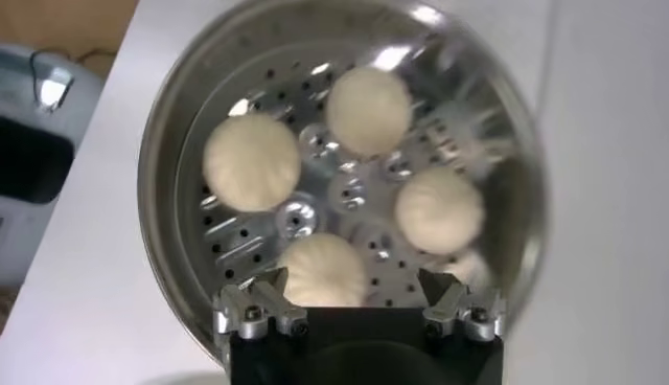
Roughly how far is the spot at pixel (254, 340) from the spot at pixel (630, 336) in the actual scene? 45.0 cm
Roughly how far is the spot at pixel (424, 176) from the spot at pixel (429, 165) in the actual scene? 4.2 cm
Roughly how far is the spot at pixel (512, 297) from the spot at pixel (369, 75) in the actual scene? 20.8 cm
